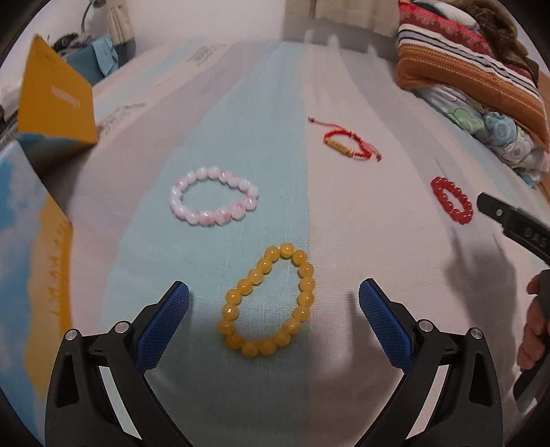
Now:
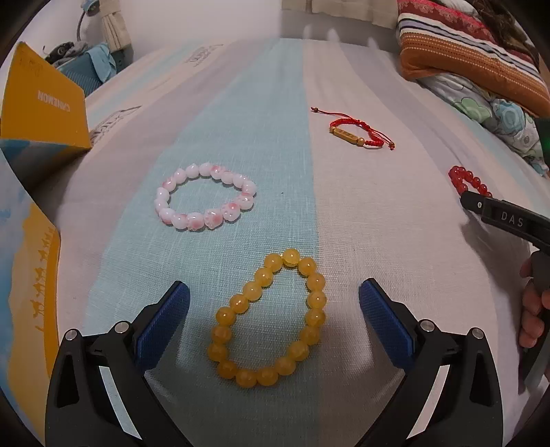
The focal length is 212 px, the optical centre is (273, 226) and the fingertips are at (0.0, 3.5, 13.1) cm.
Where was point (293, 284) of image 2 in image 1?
[287, 271]
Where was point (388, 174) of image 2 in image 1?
[373, 184]
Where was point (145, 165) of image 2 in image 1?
[156, 164]
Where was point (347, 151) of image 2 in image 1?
[338, 161]
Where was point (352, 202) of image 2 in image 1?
[340, 207]
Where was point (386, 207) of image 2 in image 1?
[370, 212]
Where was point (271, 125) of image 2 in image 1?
[271, 133]
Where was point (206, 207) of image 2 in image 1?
[215, 206]
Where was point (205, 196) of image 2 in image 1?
[214, 197]
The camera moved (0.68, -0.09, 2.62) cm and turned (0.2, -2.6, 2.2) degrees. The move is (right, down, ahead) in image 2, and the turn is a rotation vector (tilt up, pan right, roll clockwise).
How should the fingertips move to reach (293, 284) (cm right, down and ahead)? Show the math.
Match in image 1: (287, 271)
Lens distortion: small
Without the rotation = (287, 271) rotated by (-0.2, 2.6, -2.2) degrees = (298, 271)
Disparity in y = 271 - 284 = -13 px
Pixels from centre = 271 - 226 = 45 px
Depth = (focal length × move down - pixels from centre × move ahead) / disparity = (212 × (-0.09) - 45 × 2.62) / (-13) = (-19.08 - 117.9) / (-13) = -136.98 / (-13) = 10.5 cm
Right of the camera = (x - centre x) × depth / focal length = (293 - 273) × 10.5 / 212 = 1.0 cm
Down from the camera = (y - centre y) × depth / focal length = (284 - 226) × 10.5 / 212 = 2.9 cm
From the fingertips = (right, down, depth) - fingertips = (1.0, 2.9, 10.5) - (0.0, 3.5, 13.1) = (1.0, -0.6, -2.6) cm
Would the fingertips close on that exact spot? maybe
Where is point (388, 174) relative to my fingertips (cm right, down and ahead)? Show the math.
Match in image 1: (373, 184)
Lens distortion: too large to triangulate
Estimated depth ≈ 16.4 cm
Right of the camera ≈ 10.2 cm
Down from the camera ≈ -4.6 cm
From the fingertips = (right, down, depth) - fingertips = (10.2, -4.6, 16.4) - (0.0, 3.5, 13.1) = (10.2, -8.1, 3.3) cm
Would the fingertips close on that exact spot? no
